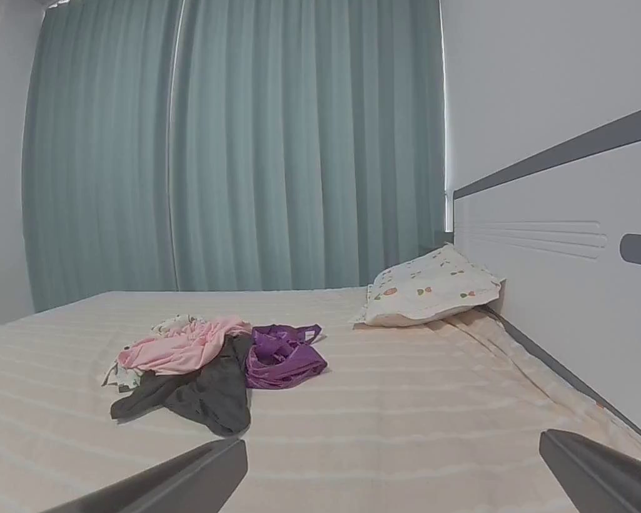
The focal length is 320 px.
what is distance of point <459, 199> to the camera
Measure in cm.

132 cm

How much extra depth does point <358, 114> have over point <535, 508>, in cm?

158 cm

Along the viewing direction, how far away is point <482, 74>, in cm?

98 cm

Measure the straight-line distance from point <464, 19> to point <535, 508>. Measure in cm.

163 cm

How far off is point <123, 45> from whoever took this picture, in cm?

203 cm

Along the viewing direction, how far away is point <234, 151>, in cm?

196 cm

Determine whether point <464, 19> is located at a distance greater than 300 cm from the camera.

no

